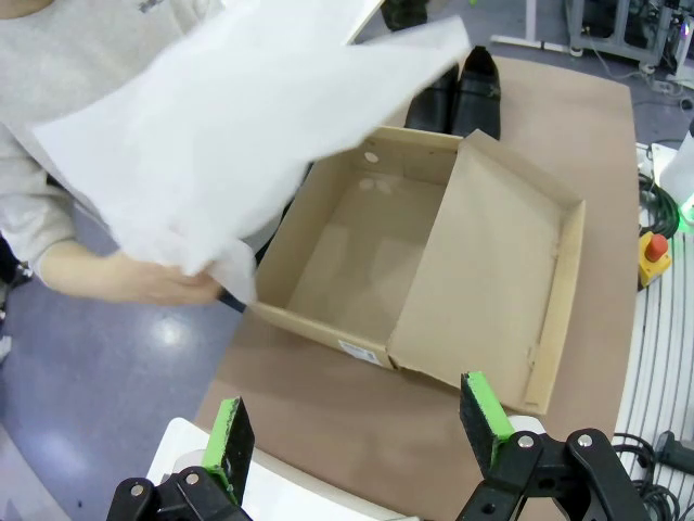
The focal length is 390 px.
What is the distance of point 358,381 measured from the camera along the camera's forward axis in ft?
1.79

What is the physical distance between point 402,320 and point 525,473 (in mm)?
360

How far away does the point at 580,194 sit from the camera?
1.916ft

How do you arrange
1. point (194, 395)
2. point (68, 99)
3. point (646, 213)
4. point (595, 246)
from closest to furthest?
point (68, 99), point (595, 246), point (646, 213), point (194, 395)

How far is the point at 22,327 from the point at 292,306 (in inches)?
113.47

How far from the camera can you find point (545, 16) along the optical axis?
84.12 inches

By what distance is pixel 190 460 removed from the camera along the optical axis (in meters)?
0.41

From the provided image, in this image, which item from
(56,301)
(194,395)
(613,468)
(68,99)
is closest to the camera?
(613,468)

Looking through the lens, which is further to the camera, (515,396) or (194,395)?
(194,395)

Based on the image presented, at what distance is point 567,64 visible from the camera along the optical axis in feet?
6.16

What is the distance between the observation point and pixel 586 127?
63.9 cm

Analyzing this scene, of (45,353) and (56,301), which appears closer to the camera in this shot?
(45,353)

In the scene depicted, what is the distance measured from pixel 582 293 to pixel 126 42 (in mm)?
736

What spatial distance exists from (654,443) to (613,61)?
7.754 feet

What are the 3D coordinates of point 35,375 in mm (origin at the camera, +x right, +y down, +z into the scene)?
(-2107, 728, 1982)

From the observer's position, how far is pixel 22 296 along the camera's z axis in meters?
2.36

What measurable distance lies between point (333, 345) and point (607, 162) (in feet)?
1.91

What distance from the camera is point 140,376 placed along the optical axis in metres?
1.78

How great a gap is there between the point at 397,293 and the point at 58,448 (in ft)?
7.73

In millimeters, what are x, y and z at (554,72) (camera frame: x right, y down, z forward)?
(460, -433, 719)

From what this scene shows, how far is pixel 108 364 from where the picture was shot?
73.14 inches

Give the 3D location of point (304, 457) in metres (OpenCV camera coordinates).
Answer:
(-0.063, 0.271, 0.514)

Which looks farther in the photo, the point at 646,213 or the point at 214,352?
the point at 214,352
